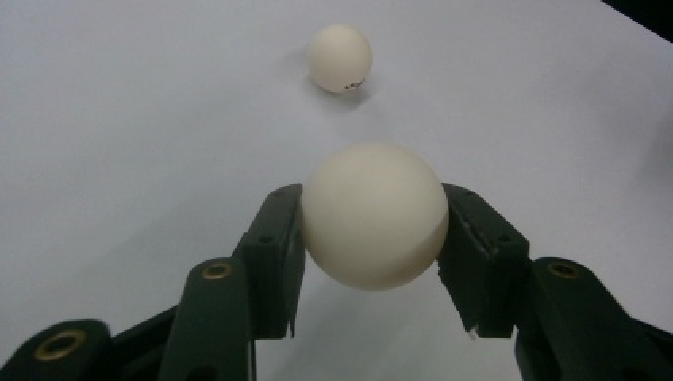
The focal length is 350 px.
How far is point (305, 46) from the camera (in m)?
0.241
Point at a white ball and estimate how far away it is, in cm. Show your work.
Position in the image: (340, 51)
Endpoints: (340, 24), (340, 92)
Size in pixels = 92 - 24 = 68 px
Real size: about 3.8 cm
Distance from the camera = focal length * real size / size in pixels = 350 * 3.8 / 68 = 19.6 cm
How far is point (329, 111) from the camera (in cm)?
21.7
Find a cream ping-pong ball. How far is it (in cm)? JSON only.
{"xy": [375, 202], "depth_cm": 6.7}
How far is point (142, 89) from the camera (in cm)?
19.6
